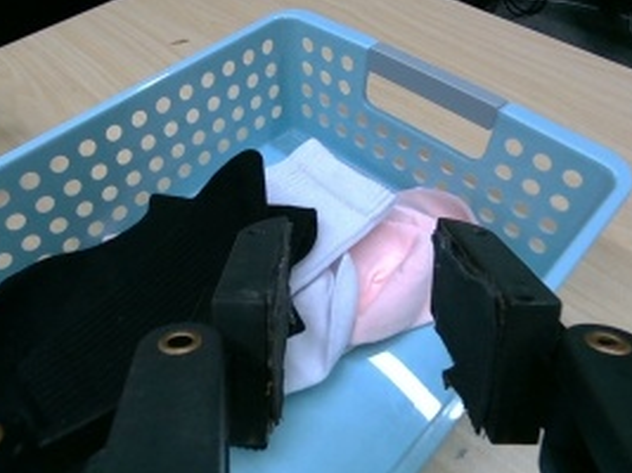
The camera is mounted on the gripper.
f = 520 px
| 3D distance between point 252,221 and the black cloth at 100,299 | 0.075m. |
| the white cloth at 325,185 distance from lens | 0.282m. |
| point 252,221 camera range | 0.235m. |
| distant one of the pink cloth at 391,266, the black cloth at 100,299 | The pink cloth. |
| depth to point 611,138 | 0.348m. |
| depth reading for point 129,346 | 0.215m. |
